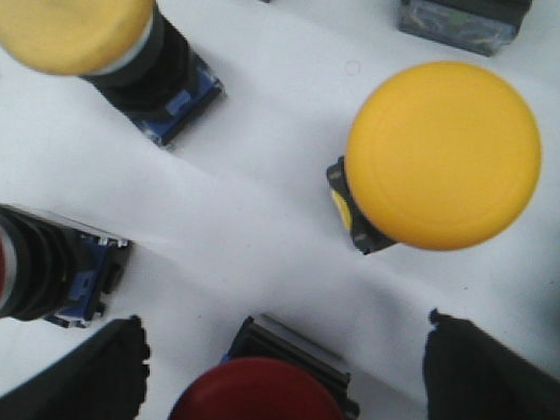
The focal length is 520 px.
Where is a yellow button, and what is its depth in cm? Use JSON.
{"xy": [444, 150], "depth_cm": 10.4}
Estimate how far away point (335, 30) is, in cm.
18.3
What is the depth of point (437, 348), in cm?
11.6
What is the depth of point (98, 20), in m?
0.110
